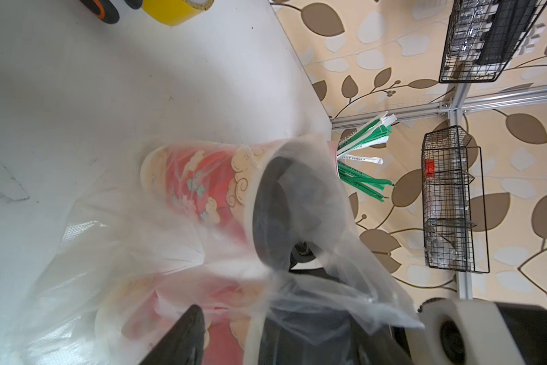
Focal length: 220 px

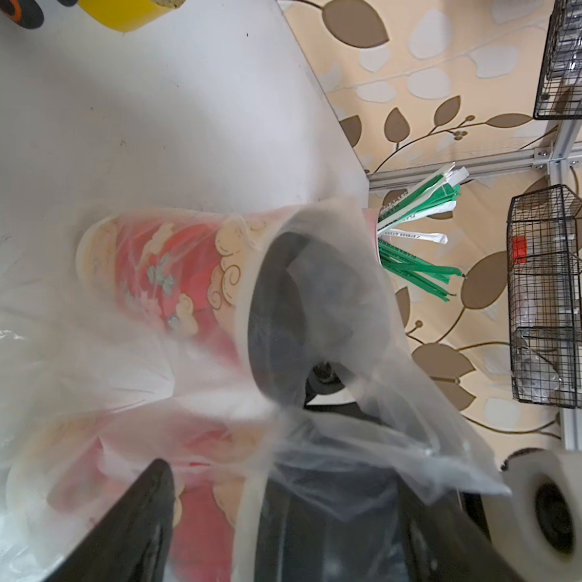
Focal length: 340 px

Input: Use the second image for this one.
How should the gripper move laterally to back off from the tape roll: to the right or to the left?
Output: right
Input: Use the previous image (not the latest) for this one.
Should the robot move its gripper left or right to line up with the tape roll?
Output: left
